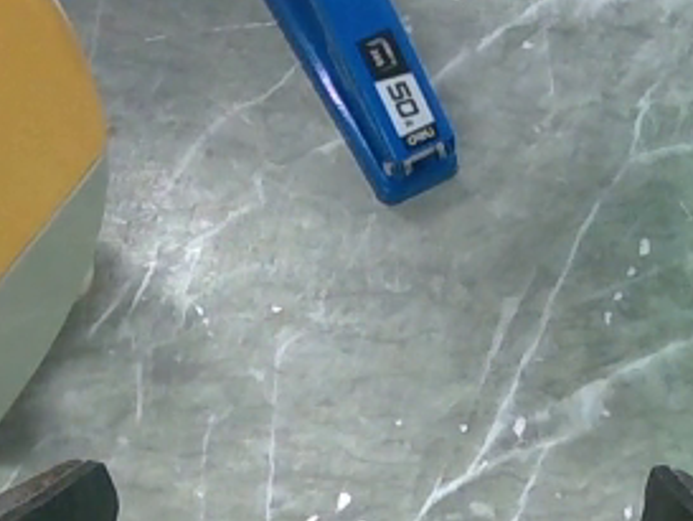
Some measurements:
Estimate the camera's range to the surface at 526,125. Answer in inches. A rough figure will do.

15 inches

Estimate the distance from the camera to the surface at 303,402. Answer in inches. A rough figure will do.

14 inches

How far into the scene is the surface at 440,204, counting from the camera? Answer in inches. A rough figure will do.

15 inches

